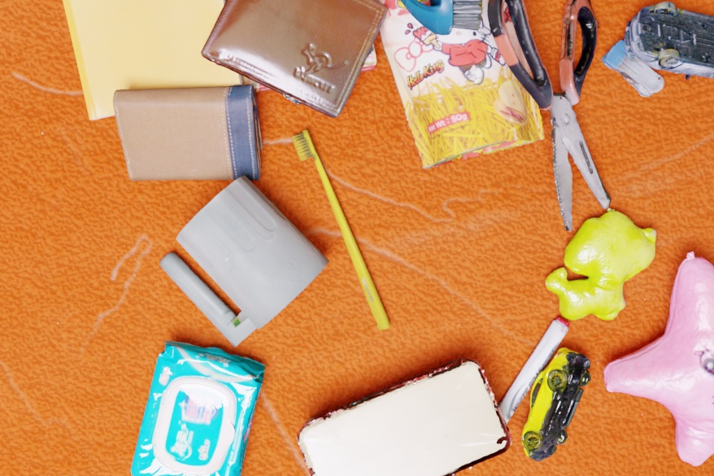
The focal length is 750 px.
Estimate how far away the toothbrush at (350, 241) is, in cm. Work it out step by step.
Edges: (298, 133), (385, 329)
Real size parallel to the image plane ≈ 19.0 cm
Size in pixels = √((385 - 298)² + (329 - 133)²) = 214 px
Distance = focal length × real size / size in pixels = 750 × 19.0 / 214 = 66.6 cm
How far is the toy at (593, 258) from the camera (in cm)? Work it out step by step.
Edges: (628, 217), (566, 319)
Real size parallel to the image plane ≈ 10.6 cm
Size in pixels = √((628 - 566)² + (319 - 217)²) = 119 px
Distance = focal length × real size / size in pixels = 750 × 10.6 / 119 = 66.8 cm
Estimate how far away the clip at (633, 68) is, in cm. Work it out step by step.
Edges: (610, 48), (656, 92)
Real size parallel to the image plane ≈ 5.6 cm
Size in pixels = √((656 - 610)² + (92 - 48)²) = 64 px
Distance = focal length × real size / size in pixels = 750 × 5.6 / 64 = 65.6 cm
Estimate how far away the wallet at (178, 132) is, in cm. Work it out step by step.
Edges: (119, 137), (259, 131)
Real size parallel to the image plane ≈ 11.8 cm
Size in pixels = √((259 - 119)² + (137 - 131)²) = 140 px
Distance = focal length × real size / size in pixels = 750 × 11.8 / 140 = 63.2 cm
